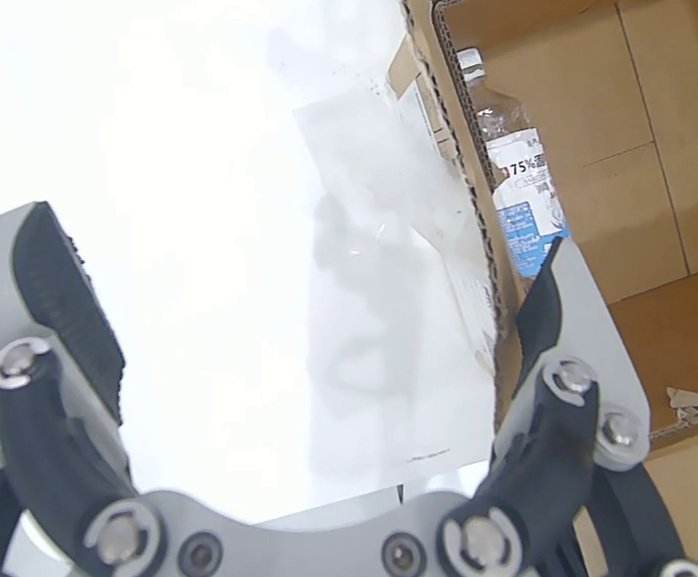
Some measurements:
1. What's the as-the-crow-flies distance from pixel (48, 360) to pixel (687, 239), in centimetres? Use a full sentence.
A string stretched from pixel (48, 360) to pixel (687, 239) would measure 44.5 cm.
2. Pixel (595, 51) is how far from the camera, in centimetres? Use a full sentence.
In this image, the depth of pixel (595, 51) is roughly 35.3 cm.
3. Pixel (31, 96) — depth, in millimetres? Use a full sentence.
Seen from the camera, pixel (31, 96) lies at a depth of 347 mm.
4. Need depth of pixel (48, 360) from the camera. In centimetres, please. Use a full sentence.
Pixel (48, 360) is at a depth of 7.5 cm.
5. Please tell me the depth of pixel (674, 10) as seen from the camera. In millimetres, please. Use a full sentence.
The depth of pixel (674, 10) is 349 mm.
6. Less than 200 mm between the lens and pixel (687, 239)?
No.
